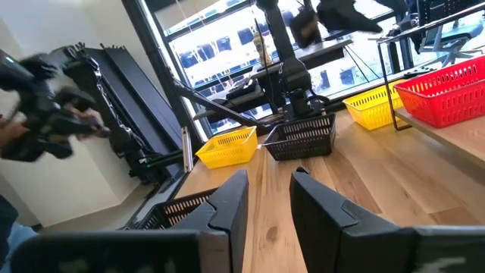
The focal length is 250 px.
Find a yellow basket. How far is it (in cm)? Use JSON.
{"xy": [228, 150], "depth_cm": 62.5}
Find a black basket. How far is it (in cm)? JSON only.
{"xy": [300, 139], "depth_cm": 51.8}
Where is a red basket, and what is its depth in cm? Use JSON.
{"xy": [442, 95], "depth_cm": 34.5}
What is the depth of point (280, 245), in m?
0.333
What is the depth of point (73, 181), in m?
2.664
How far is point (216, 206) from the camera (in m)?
0.070
